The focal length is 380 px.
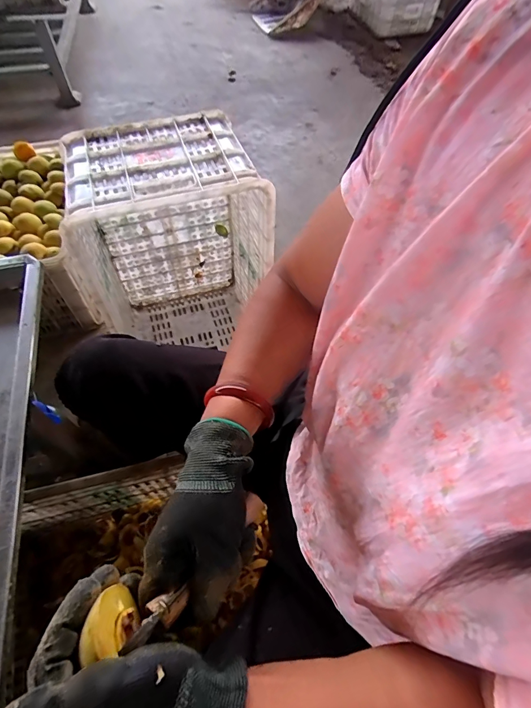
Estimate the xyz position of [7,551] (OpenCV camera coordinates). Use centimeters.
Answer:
(-27.5, 21.1, 38.6)

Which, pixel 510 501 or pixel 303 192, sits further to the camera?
pixel 303 192

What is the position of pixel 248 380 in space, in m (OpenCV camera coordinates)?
(-0.015, 0.024, 0.336)

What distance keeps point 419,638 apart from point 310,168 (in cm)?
158.1

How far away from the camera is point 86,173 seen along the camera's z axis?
644 mm

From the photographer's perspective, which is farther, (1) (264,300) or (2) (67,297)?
(2) (67,297)

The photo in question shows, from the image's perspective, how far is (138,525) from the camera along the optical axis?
707 millimetres

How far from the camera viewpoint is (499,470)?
193mm

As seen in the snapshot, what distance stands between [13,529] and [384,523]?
39.0cm

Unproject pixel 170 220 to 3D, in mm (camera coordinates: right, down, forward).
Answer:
(-232, -323, 919)

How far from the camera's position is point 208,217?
0.940 metres

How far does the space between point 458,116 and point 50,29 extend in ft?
7.718

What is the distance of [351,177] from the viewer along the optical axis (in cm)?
30.1

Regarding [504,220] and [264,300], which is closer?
[504,220]

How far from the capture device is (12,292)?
63.4 centimetres

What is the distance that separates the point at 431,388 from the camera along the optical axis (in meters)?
0.232

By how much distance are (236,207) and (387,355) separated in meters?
0.687

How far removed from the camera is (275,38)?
2213mm

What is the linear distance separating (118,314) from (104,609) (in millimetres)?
932

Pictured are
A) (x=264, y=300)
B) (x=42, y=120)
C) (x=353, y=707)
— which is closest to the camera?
(x=353, y=707)

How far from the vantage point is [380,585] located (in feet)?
0.869

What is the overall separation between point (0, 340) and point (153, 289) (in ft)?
1.705

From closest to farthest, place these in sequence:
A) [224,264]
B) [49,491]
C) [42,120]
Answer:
[49,491] < [224,264] < [42,120]
